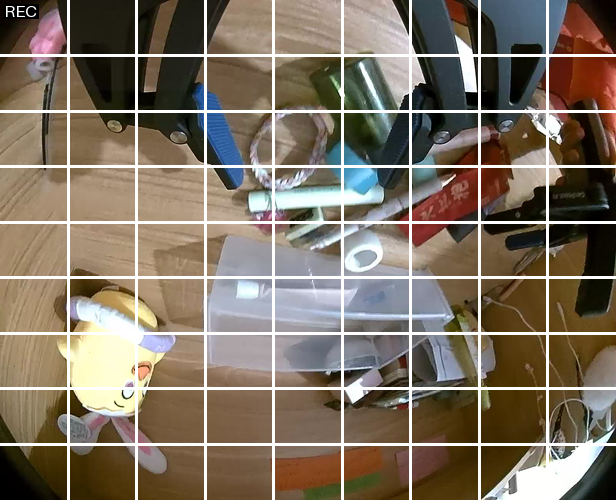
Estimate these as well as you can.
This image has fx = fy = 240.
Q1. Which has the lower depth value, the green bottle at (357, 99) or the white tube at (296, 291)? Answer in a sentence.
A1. Depth-wise, of the green bottle at (357, 99) and the white tube at (296, 291), the nearer is the green bottle.

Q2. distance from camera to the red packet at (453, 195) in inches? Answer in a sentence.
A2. The picture puts the red packet at (453, 195) at a depth of 7.3 inches.

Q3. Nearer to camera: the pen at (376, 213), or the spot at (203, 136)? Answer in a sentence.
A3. From the camera's viewpoint, the closer of the pen at (376, 213) and the spot at (203, 136) is the spot at (203, 136).

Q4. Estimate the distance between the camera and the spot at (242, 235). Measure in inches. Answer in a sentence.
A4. From the lens, the spot at (242, 235) is about 8.4 inches away.

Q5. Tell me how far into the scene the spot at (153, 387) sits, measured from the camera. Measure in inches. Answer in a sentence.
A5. The camera sees the spot at (153, 387) at a depth of 10.6 inches.

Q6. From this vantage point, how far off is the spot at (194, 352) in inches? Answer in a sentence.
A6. The camera's distance to the spot at (194, 352) comes out to 13.6 inches.

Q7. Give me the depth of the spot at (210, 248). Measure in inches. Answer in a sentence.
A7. The camera's distance to the spot at (210, 248) comes out to 8.6 inches.

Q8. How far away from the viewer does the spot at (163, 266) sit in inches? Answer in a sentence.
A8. Along the camera's viewing axis, the spot at (163, 266) is 9.0 inches out.

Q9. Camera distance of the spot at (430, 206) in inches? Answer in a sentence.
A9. The spot at (430, 206) has a depth from the camera of 7.5 inches.

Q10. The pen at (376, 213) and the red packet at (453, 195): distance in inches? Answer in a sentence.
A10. As the crow flies, the pen at (376, 213) to the red packet at (453, 195) is 3.0 inches.

